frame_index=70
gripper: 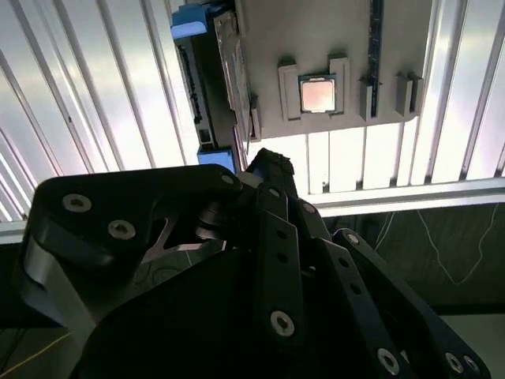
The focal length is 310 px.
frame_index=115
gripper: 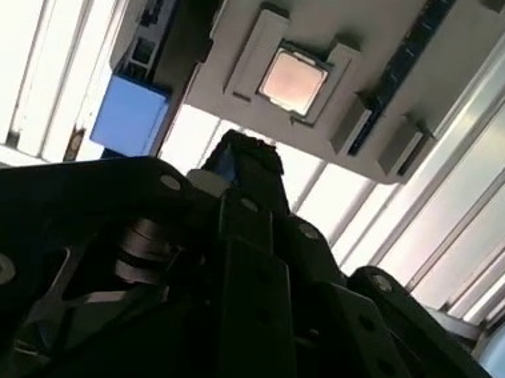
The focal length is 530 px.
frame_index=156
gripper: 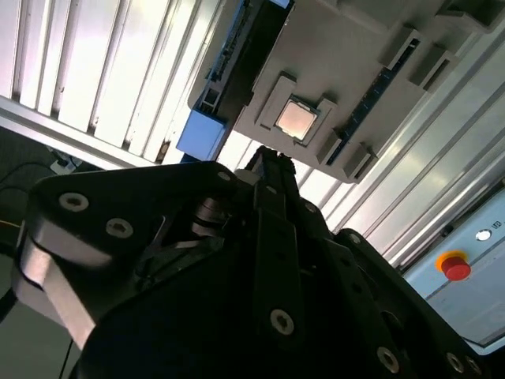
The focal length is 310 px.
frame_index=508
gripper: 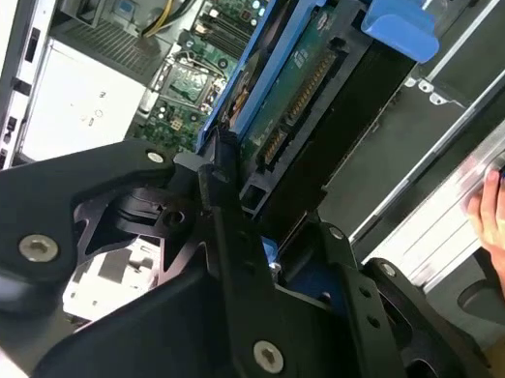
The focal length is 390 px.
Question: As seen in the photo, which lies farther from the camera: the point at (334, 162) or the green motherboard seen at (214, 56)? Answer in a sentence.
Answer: I'd go with the green motherboard seen at (214, 56).

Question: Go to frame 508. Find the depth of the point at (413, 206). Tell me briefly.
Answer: Somewhere near 0.354 m.

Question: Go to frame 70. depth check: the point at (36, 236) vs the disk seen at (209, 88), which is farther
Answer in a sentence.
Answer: The disk seen at (209, 88) is further away.

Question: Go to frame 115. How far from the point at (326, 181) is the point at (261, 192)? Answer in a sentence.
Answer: The distance is about 0.247 m.

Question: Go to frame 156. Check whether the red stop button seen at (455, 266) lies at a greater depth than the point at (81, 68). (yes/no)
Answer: Yes.

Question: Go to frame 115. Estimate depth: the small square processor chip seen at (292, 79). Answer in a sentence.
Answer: Its depth is about 0.320 m.

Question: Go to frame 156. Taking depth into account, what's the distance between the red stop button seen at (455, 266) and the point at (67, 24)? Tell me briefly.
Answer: Estimated: 0.492 m.

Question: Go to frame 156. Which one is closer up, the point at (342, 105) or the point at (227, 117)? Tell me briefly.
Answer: Looks like the point at (227, 117).

